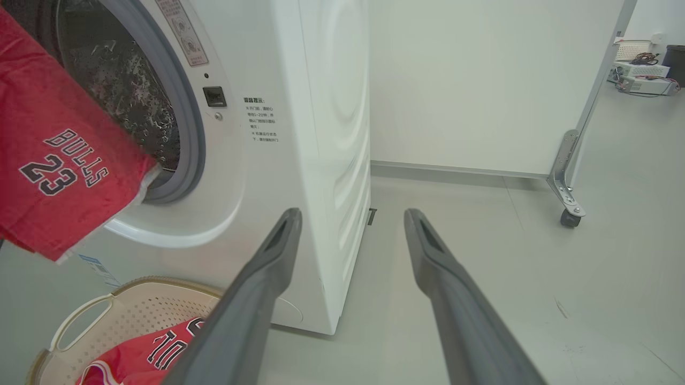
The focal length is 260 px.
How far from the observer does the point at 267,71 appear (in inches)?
9.65

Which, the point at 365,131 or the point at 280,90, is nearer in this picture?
the point at 280,90

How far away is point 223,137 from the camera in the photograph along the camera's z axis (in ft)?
1.054

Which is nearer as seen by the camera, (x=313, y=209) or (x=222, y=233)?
(x=313, y=209)

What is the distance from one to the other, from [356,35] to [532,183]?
85.5 cm

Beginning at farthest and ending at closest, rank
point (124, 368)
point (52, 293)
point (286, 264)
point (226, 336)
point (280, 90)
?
point (52, 293), point (124, 368), point (280, 90), point (286, 264), point (226, 336)

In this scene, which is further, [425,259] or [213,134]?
[213,134]

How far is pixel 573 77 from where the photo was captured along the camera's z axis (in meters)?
0.682

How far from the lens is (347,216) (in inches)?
21.90

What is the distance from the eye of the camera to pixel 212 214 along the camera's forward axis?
407 millimetres

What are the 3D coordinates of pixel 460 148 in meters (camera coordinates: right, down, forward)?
(0.404, -0.206, 0.869)

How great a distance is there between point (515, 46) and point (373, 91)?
40.0 centimetres

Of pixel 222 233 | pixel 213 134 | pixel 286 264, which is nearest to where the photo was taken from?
pixel 286 264

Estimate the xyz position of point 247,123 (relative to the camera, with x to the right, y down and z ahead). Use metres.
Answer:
(-0.099, -0.093, 0.279)

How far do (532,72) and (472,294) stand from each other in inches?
35.33

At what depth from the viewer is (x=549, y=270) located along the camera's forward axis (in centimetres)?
64.0

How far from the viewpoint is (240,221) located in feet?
1.222

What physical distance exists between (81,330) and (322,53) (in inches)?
24.53

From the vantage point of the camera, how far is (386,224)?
83.0 centimetres

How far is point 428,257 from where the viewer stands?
0.294ft

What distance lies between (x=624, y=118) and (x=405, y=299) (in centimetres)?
193.0

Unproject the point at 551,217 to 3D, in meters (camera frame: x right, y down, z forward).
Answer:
(0.666, 0.024, 0.799)

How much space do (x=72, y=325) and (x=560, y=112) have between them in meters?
1.254
